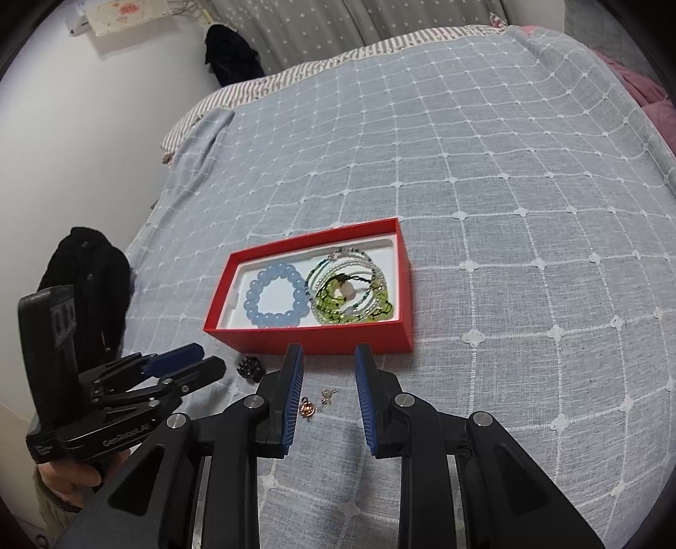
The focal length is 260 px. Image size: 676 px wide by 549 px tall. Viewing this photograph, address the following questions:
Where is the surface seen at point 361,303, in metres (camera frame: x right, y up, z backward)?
(0.023, -0.013, -0.193)

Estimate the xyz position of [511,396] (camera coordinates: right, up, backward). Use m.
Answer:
(0.125, -0.076, -0.136)

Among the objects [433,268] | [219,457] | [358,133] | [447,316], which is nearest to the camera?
[219,457]

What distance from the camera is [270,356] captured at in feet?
0.80

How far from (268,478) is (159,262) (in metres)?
0.53

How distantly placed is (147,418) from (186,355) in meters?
0.10

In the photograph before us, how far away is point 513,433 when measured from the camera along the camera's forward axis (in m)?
0.12

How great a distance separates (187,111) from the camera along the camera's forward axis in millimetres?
1592

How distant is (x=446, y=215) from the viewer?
10.07 inches

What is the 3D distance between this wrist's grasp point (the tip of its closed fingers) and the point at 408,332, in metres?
0.07

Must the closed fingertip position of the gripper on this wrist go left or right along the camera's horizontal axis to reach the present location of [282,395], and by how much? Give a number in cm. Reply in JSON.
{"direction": "left", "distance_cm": 1.8}

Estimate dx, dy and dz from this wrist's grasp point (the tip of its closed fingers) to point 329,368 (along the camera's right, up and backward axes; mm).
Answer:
(-3, -33, -84)

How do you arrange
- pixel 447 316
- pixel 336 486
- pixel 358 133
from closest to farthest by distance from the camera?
pixel 336 486 → pixel 447 316 → pixel 358 133

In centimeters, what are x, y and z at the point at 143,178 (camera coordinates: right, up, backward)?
(-133.4, 76.2, -137.2)

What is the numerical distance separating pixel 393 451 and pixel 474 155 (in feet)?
1.25

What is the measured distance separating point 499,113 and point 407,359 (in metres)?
0.49

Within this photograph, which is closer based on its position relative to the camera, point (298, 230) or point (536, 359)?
point (536, 359)

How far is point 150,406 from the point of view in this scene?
11.8cm

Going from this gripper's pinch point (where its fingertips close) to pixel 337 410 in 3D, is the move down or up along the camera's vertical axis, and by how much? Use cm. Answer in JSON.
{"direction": "down", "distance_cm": 6.1}

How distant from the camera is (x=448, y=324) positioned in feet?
0.62

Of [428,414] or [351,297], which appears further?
[351,297]

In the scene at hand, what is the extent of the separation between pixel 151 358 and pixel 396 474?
8.56 inches

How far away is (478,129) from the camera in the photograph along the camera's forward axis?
0.34 m

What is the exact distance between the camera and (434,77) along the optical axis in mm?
441

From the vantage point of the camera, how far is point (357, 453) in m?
0.16

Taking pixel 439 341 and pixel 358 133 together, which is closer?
pixel 439 341

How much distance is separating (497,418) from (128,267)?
2.479ft
